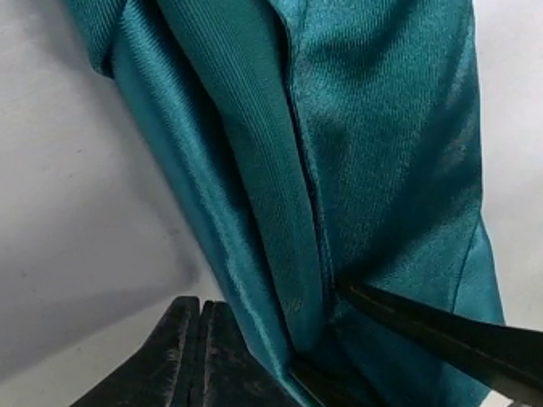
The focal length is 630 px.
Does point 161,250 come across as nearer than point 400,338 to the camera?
Yes

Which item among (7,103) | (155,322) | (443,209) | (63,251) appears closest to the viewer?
(7,103)

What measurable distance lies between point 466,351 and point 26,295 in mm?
104

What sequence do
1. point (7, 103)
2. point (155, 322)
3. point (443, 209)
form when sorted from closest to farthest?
point (7, 103) < point (155, 322) < point (443, 209)

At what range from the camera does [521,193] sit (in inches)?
9.81

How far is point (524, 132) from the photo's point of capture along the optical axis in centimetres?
23.1

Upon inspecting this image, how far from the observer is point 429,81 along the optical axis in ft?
0.549

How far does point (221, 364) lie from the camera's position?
99 millimetres

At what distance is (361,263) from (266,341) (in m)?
0.035

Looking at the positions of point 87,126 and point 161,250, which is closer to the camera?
point 87,126

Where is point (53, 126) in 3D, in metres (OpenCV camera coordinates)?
(-0.042, -0.015, 0.119)

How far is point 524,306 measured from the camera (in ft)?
0.991

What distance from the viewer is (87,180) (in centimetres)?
12.9

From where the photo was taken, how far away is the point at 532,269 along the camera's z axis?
11.34 inches

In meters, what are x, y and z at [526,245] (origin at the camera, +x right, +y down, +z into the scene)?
(0.107, 0.018, 0.273)

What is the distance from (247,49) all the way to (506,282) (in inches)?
7.51

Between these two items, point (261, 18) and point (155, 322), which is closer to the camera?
point (261, 18)

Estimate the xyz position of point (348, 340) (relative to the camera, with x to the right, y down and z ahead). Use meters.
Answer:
(0.023, 0.042, 0.193)

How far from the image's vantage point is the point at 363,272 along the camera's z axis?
7.24 inches

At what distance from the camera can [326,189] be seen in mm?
164

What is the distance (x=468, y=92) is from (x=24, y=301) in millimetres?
130

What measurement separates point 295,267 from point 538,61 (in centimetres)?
11.5

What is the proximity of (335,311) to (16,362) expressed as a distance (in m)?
0.092
